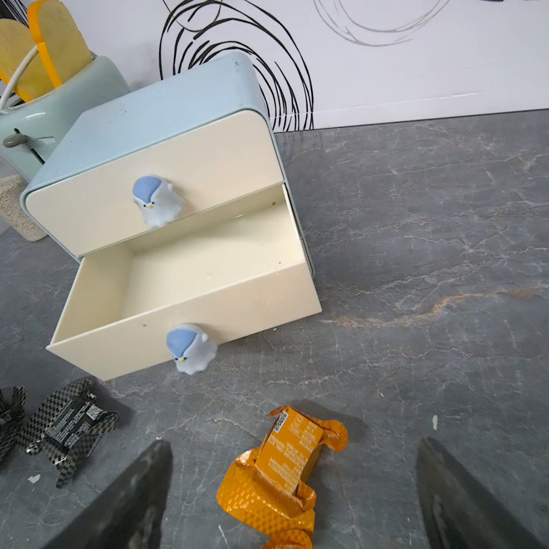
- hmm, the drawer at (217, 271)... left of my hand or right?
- Left, I think.
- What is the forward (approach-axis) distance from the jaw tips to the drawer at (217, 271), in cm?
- 17 cm or so.
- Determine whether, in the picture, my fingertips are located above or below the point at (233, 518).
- The fingertips appear above the point at (233, 518) in the picture.
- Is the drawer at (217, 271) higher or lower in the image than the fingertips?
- In the image, the drawer at (217, 271) appears higher than the fingertips.
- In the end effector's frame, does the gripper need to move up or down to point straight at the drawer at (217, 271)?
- It's down in the gripper's frame.
